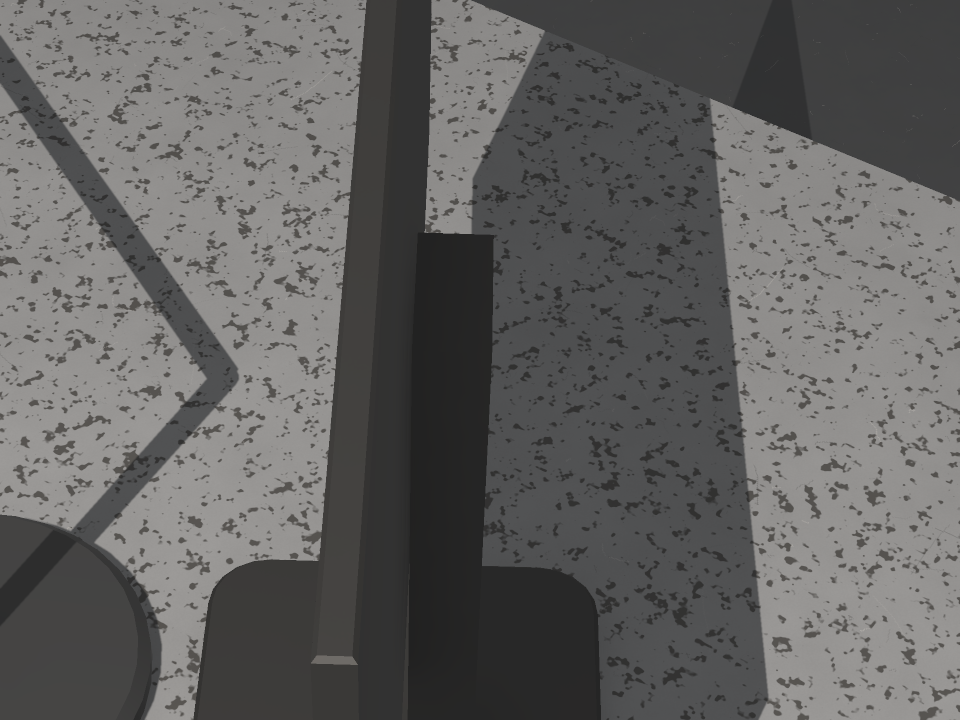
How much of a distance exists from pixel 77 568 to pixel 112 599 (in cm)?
2.4

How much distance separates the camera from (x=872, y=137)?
229.8 cm

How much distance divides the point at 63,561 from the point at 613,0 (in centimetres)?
162.1

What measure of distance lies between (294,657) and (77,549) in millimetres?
110

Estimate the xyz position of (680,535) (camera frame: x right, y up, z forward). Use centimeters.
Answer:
(9.2, -8.0, 99.2)

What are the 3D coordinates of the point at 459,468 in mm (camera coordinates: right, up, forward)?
(-7, -36, 714)

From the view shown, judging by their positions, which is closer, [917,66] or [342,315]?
[342,315]

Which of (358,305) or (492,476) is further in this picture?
(492,476)

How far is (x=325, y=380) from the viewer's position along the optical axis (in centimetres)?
105.5

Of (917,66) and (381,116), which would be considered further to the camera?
(917,66)

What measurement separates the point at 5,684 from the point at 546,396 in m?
0.298

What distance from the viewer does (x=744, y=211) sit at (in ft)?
3.778

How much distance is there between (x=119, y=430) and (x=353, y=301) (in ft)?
2.033

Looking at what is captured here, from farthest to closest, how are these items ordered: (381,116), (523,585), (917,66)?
(917,66) > (523,585) > (381,116)

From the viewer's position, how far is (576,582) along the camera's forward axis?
3.144ft

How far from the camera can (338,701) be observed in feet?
1.225

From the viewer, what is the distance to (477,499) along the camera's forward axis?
0.725 metres

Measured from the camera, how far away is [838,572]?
980 mm

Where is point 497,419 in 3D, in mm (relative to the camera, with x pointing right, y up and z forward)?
(8, -28, 1040)

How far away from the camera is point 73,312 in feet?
3.551

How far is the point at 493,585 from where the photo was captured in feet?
3.136

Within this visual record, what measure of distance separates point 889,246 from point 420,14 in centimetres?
47.8

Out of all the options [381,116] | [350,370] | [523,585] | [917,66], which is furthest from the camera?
[917,66]
